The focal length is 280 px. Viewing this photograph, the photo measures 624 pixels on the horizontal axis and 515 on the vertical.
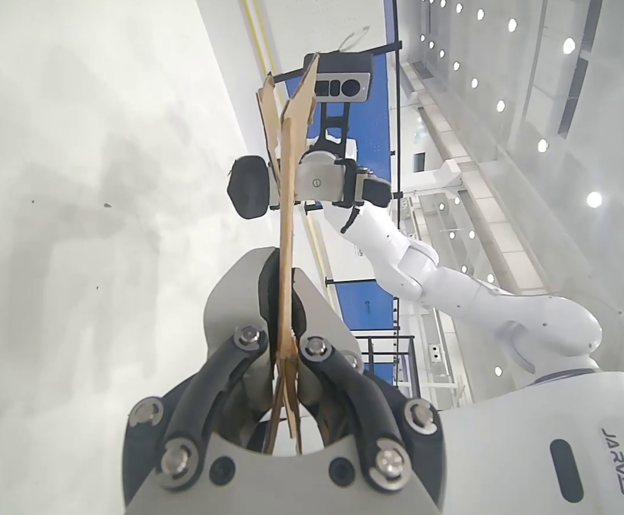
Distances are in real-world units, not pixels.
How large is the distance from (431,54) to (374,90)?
18.587ft

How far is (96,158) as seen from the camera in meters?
0.224

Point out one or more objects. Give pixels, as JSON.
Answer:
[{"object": "carton", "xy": [285, 192]}]

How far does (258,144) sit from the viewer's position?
7.532ft

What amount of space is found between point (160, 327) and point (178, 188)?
167 mm

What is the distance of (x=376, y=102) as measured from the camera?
267.1 cm

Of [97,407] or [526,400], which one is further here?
[526,400]

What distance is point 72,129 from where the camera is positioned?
204 mm

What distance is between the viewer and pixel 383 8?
2.165 metres

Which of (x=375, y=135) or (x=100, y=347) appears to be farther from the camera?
(x=375, y=135)

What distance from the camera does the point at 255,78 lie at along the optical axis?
7.643 ft

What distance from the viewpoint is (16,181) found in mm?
155

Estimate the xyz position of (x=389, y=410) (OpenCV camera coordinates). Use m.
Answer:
(0.020, 0.039, 0.071)

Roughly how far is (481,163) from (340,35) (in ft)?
16.700

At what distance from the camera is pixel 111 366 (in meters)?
0.204

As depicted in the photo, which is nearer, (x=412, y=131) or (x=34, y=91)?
(x=34, y=91)

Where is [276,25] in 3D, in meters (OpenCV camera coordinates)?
(-0.287, -1.899, 2.292)

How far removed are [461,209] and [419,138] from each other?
1.846 meters
